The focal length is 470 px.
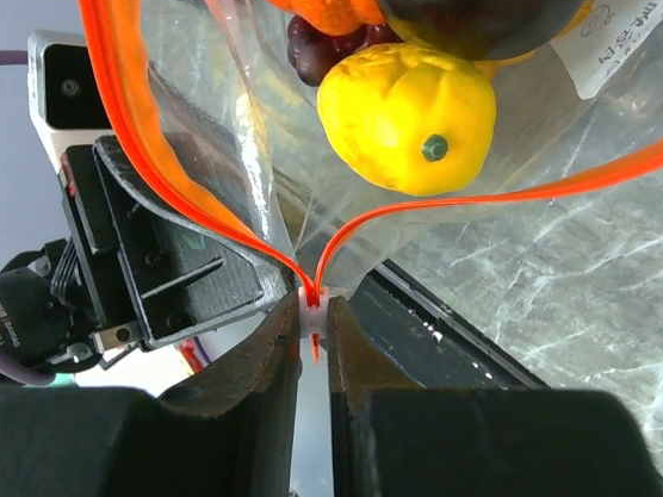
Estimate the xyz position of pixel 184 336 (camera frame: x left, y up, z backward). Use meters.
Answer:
(0.063, -0.038, -0.200)

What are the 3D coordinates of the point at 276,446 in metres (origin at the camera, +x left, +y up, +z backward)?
(0.011, -0.038, -0.089)

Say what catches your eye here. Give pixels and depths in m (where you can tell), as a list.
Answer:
- zipper (118, 107)
- lemon (408, 116): 0.146 m

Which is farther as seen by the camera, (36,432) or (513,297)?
(513,297)

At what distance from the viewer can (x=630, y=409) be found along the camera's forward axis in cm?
24.8

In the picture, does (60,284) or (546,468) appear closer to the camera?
(546,468)

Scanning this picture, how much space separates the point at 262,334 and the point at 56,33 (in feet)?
0.655

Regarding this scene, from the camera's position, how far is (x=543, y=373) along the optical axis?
0.284 m

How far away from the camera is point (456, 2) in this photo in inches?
5.03

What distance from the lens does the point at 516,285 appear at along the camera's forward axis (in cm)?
27.6

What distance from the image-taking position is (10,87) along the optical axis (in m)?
0.509

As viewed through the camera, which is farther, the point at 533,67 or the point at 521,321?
the point at 521,321

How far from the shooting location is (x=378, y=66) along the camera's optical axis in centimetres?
15.5

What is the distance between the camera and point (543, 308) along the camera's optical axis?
0.877 feet

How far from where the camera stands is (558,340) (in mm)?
267

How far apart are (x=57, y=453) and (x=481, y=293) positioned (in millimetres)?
291

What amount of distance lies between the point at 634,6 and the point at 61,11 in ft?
1.800

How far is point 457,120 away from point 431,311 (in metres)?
0.217
